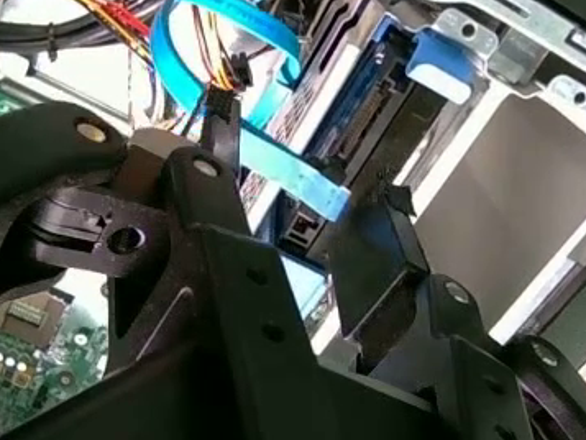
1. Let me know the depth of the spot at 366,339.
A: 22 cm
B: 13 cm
B
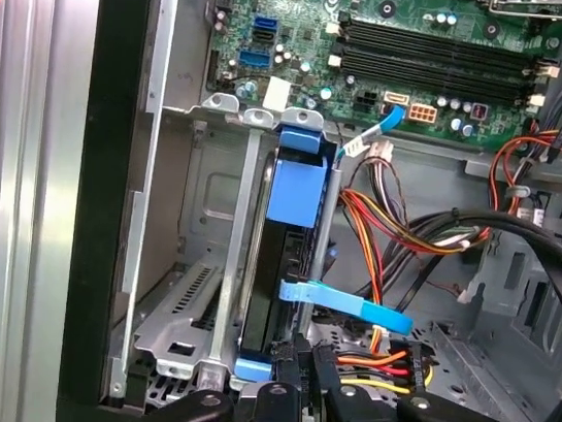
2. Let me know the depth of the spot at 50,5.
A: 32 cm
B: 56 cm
A
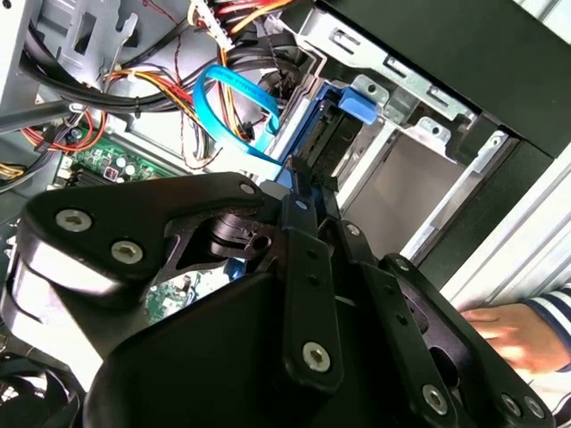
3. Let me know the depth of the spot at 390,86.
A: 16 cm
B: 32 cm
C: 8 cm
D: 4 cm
A
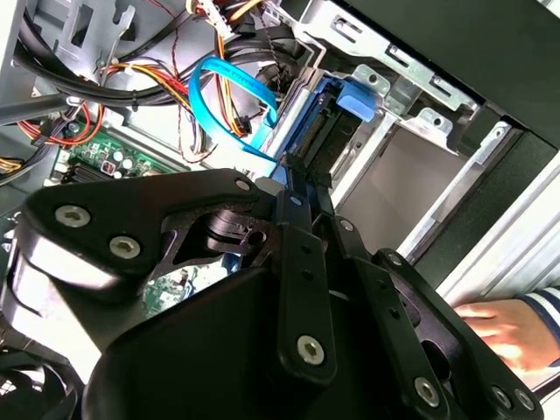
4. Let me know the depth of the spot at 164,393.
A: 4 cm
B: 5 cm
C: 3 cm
B
